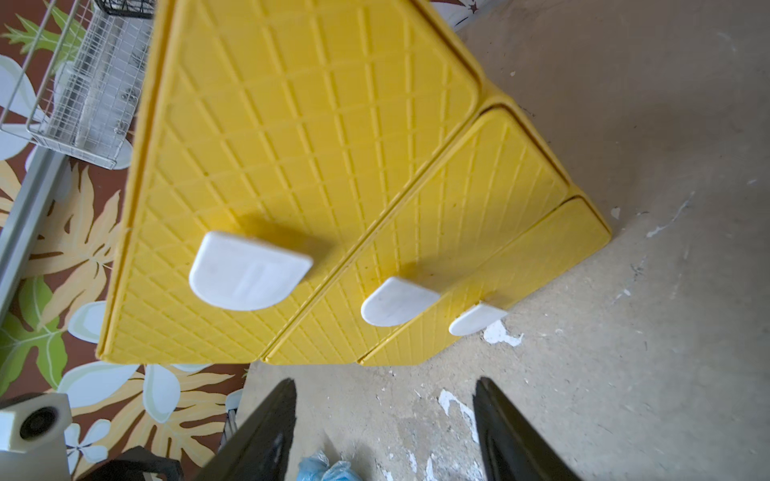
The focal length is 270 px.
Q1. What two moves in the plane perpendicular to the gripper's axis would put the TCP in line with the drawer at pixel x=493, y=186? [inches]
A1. Right 1.7 inches; up 2.3 inches.

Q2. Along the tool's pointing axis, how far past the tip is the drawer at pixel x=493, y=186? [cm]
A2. 4.3 centimetres.

